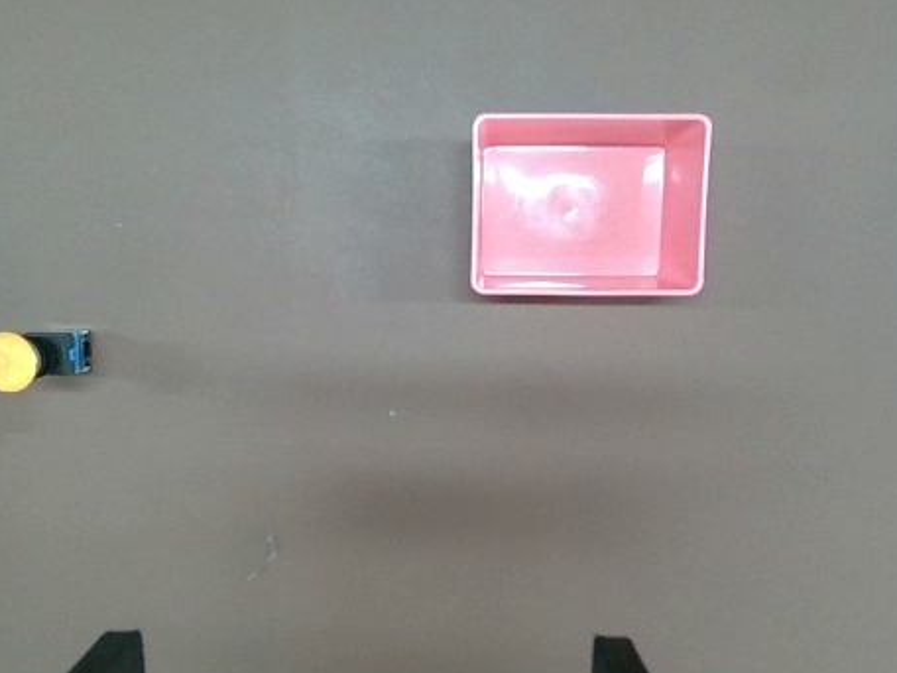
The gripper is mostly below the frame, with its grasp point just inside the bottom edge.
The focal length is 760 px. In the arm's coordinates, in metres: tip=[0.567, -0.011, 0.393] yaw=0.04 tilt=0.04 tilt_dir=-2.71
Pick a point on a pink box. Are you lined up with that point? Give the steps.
Pink box: at (589, 203)
Going straight down, the gripper lands at: (424, 390)
Error right in the image ≈ 0.117 m
Error up in the image ≈ 0.131 m
Image right, in the arm's axes = (cos(yaw), sin(yaw)) = (cos(0.04), sin(0.04)) = (0.999, 0.040)
Image up, in the arm's axes = (-sin(yaw), cos(yaw)) = (-0.040, 0.999)
Move = error right × image right + error up × image up = 0.117 × (0.999, 0.040) + 0.131 × (-0.040, 0.999) = (0.112, 0.136) m
New position = tip + move = (0.567, -0.011) + (0.112, 0.136) = (0.679, 0.125) m
Distance to move = √(0.112² + 0.136²) = 0.176 m
Lined up (within 0.02 m)? 0.176 ≥ 0.02, so no
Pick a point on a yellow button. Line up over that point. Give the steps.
Yellow button: at (14, 357)
Going straight down, the gripper lands at: (424, 390)
Error right in the image ≈ -0.258 m
Error up in the image ≈ 0.035 m
Image right, in the arm's axes = (cos(yaw), sin(yaw)) = (cos(0.04), sin(0.04)) = (0.999, 0.040)
Image up, in the arm's axes = (-sin(yaw), cos(yaw)) = (-0.040, 0.999)
Move = error right × image right + error up × image up = -0.258 × (0.999, 0.040) + 0.035 × (-0.040, 0.999) = (-0.259, 0.025) m
New position = tip + move = (0.567, -0.011) + (-0.259, 0.025) = (0.308, 0.014) m
Distance to move = √((-0.259)² + 0.025²) = 0.260 m
Lined up already (within 0.02 m)? 0.260 ≥ 0.02, so no
